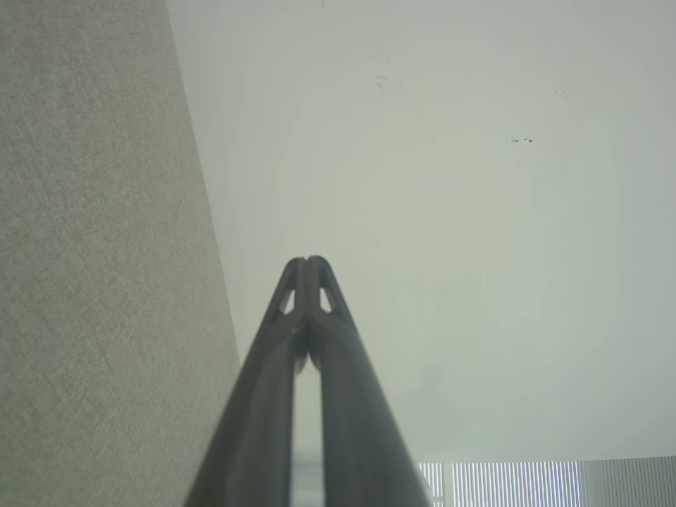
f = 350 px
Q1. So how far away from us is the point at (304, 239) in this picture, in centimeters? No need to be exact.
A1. 72cm.

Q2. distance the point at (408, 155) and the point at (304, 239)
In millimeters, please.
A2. 261mm.

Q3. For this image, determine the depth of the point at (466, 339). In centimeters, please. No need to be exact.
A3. 93cm.

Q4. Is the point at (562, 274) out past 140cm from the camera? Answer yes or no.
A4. No.

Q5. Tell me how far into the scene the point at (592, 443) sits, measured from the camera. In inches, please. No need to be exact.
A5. 40in.

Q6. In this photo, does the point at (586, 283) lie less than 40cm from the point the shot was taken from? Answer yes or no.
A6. No.

